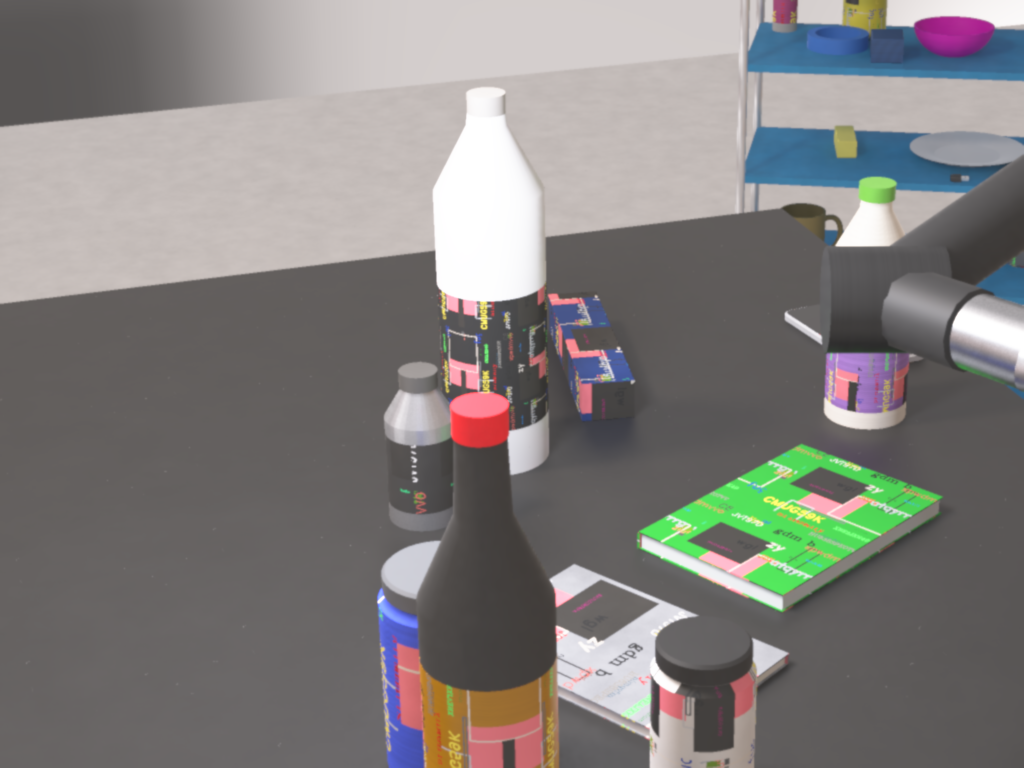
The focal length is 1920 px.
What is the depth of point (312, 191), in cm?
499.8
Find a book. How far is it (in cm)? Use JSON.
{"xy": [790, 526], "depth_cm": 145.5}
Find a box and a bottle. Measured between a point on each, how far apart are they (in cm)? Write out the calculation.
Box: at (591, 357), depth ≈ 169.8 cm
Bottle: at (419, 451), depth ≈ 146.4 cm
Offset in the image plane ≈ 16.0 cm
Depth offset = 169.8 - 146.4 = 23.4 cm
Distance = sqrt(offset in the image plane^2 + depth offset^2) = sqrt(16.0^2 + 23.4^2) = 28.3 cm
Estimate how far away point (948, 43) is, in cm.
309.6
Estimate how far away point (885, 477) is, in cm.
152.4
